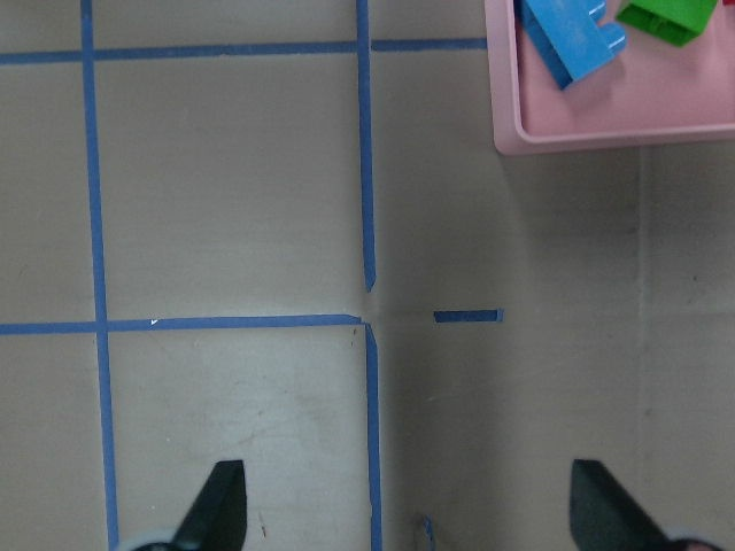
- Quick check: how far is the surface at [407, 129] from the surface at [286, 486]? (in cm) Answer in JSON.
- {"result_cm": 33.8}
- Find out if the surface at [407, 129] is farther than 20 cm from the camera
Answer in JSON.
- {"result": true}
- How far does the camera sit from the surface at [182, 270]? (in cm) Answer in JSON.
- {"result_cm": 47.5}
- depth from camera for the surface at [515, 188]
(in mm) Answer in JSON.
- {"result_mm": 470}
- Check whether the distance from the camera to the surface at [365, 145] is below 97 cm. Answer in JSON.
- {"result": true}
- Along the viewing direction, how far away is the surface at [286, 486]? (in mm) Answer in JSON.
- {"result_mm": 482}
